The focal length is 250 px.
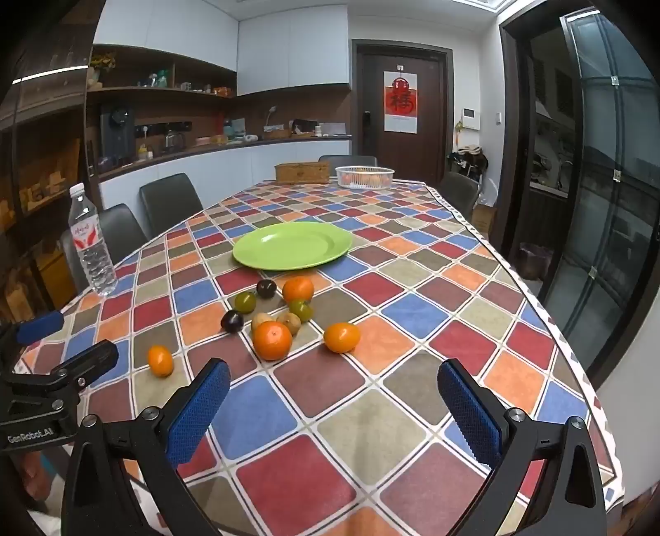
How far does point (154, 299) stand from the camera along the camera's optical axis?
0.335 meters

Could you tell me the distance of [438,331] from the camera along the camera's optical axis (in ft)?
0.906

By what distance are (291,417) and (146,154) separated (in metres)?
1.800

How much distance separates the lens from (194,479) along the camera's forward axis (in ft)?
0.424

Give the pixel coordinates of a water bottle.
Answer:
(90,243)

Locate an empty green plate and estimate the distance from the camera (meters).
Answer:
[292,244], 0.481 meters

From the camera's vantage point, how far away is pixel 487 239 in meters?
1.883

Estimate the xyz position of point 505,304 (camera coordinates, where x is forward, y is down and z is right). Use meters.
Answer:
(0.316, 0.030, 0.255)

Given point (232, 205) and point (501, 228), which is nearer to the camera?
point (232, 205)

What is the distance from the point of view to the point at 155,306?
1.042 ft

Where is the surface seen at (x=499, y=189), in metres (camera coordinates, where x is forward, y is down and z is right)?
(1.616, -0.753, 1.319)

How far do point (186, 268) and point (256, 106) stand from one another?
2358 millimetres

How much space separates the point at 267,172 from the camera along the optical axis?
2.082 metres

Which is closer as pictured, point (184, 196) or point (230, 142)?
point (184, 196)

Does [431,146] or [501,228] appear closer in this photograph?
[501,228]

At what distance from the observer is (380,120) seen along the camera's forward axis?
210.4 centimetres

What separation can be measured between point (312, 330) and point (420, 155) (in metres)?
2.530

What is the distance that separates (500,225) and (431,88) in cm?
151.6

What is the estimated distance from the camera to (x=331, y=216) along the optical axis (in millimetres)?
653
